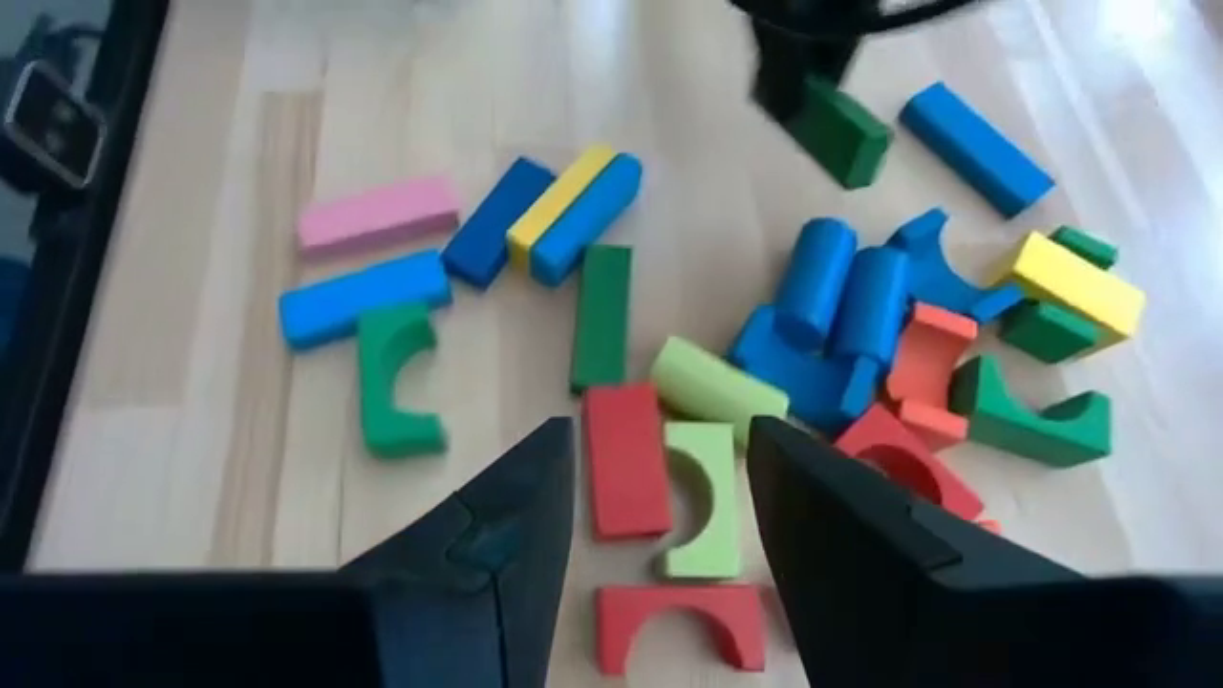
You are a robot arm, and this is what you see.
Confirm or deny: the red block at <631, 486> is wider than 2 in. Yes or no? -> No.
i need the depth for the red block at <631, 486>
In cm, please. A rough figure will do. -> I'd say 24 cm.
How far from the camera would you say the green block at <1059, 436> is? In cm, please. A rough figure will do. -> 27 cm from the camera.
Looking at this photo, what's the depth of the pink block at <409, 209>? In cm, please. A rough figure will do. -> I'd say 31 cm.
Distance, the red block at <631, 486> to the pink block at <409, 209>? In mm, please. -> I'd say 177 mm.
